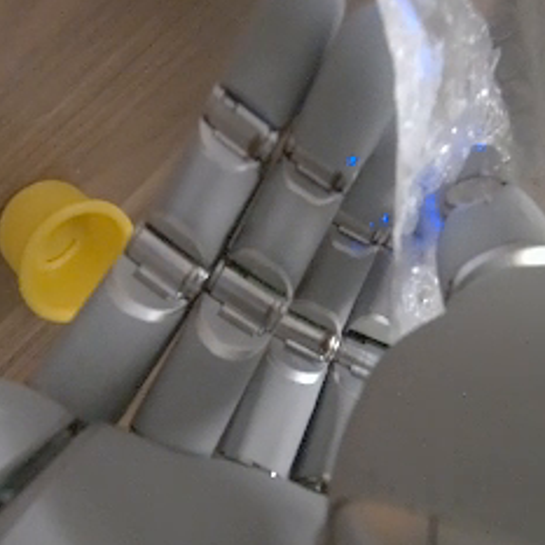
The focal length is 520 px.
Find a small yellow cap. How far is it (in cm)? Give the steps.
Location: (36, 244)
Opposite edges: (19, 289), (87, 197)
Apparent size = sqrt((87 - 19)^2 + (289 - 197)^2) = 114 px
Actual size: about 4.4 cm
Depth = focal length * actual size / apparent size = 520 * 4.4 / 114 = 20.1 cm
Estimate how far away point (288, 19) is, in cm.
9.3
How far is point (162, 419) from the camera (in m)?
0.098
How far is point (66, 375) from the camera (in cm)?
8.9
